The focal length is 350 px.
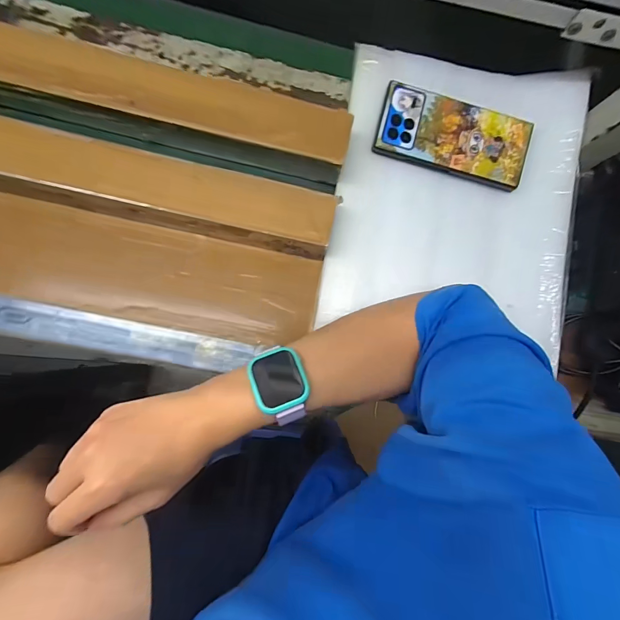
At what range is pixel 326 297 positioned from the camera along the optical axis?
351 mm

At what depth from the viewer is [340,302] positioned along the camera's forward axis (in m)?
0.352

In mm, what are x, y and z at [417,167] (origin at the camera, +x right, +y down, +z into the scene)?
(116, -153, 372)

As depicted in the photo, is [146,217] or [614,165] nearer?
[146,217]

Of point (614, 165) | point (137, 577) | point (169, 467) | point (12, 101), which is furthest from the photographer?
point (614, 165)

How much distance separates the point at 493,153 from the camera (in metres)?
0.363

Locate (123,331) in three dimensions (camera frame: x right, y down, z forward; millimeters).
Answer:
(-180, 21, 339)

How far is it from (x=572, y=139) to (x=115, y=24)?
49.0cm

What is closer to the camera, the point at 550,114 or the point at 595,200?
the point at 550,114

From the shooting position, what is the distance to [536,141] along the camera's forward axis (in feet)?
1.195

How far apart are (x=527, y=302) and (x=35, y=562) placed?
0.520 metres

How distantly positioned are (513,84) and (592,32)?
0.084m

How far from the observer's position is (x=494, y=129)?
362mm

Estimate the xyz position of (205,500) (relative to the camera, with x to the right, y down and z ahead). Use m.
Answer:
(-0.117, 0.215, 0.389)

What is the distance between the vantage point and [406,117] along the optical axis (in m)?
0.357

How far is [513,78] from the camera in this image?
37.2cm

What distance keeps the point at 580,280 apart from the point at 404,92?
0.958 ft

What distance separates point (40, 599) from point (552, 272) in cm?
54.4

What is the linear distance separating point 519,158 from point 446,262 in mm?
134

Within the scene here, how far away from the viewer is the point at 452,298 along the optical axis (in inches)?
10.91

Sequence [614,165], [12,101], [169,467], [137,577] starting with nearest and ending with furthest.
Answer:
[169,467]
[137,577]
[12,101]
[614,165]

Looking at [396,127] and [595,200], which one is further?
[595,200]

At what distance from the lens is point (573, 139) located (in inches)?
13.95
